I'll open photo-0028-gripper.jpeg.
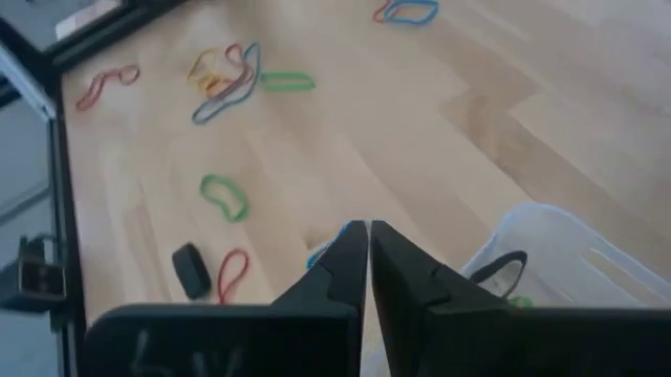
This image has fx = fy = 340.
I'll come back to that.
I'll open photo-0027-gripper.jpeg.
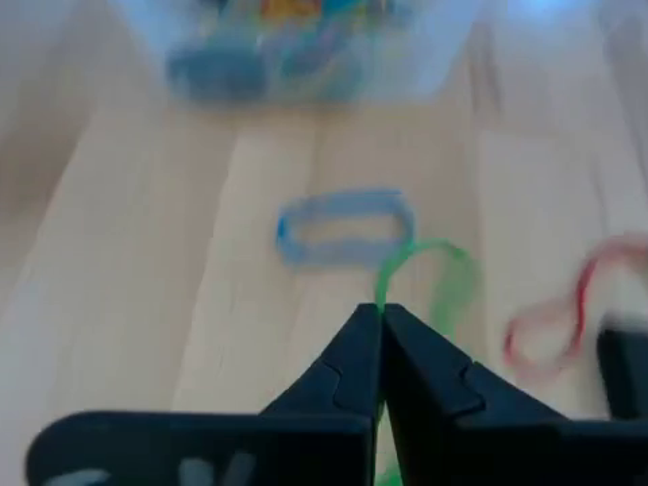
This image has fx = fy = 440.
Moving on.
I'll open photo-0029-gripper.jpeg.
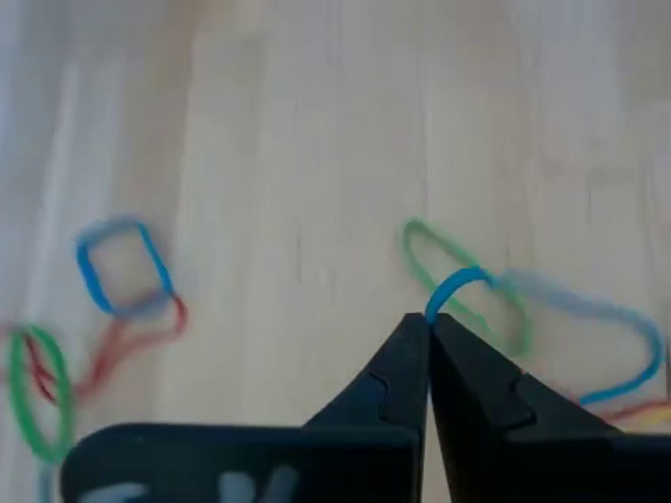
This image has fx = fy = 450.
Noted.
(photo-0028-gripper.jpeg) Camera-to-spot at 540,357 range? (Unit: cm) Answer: 3
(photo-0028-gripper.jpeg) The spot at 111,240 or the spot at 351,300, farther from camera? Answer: spot at 111,240
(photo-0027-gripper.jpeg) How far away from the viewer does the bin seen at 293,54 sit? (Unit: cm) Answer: 24
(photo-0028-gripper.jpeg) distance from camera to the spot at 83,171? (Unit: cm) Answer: 45
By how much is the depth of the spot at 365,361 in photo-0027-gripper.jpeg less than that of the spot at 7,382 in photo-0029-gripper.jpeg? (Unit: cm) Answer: 19
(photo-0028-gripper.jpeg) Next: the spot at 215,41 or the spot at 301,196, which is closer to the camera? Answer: spot at 301,196
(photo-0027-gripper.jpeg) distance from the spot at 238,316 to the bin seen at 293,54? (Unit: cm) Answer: 14
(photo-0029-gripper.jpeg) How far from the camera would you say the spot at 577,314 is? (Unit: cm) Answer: 19
